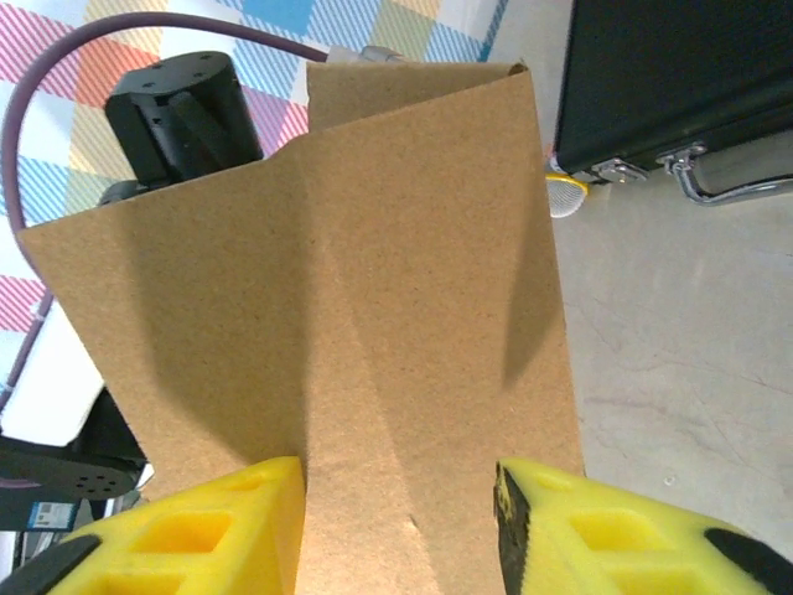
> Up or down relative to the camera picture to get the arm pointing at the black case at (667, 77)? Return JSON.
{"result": "up"}
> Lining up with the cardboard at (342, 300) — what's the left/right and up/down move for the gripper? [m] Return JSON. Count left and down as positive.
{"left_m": 0.011, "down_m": -0.032}
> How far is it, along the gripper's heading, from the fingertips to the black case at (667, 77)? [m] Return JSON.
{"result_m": 0.288}
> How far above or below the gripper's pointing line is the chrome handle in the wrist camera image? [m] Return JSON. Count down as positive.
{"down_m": -0.007}
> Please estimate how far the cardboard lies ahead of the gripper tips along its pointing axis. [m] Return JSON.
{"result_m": 0.014}
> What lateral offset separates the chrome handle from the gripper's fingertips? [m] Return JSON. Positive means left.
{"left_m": -0.202}
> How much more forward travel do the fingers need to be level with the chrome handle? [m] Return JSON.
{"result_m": 0.284}
